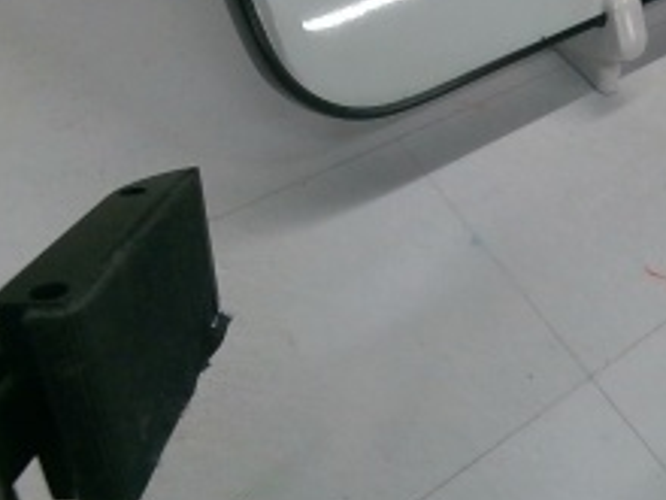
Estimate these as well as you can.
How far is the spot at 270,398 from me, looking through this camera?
approximately 16.2 cm

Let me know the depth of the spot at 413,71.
approximately 17.6 cm

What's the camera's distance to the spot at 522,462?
approximately 15.4 cm

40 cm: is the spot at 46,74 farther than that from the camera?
no

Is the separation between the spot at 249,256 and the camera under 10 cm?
no

